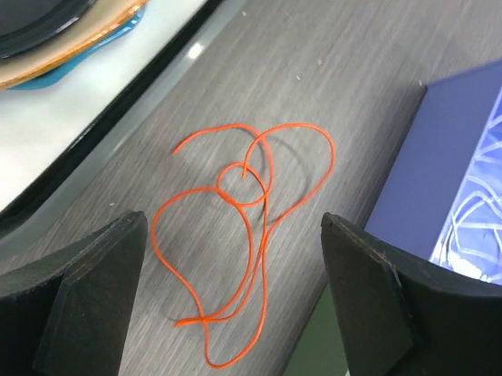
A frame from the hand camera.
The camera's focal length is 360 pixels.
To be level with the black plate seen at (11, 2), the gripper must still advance 7.5 cm.
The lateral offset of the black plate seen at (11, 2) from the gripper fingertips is 9.6 cm left.
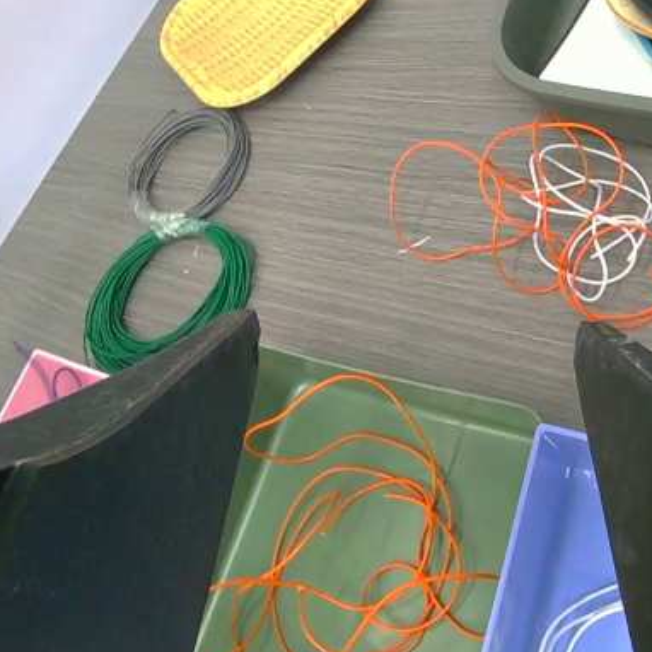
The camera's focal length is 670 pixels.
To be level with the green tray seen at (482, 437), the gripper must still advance 7.5 cm.
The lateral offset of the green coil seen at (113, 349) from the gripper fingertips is 22.6 cm left.
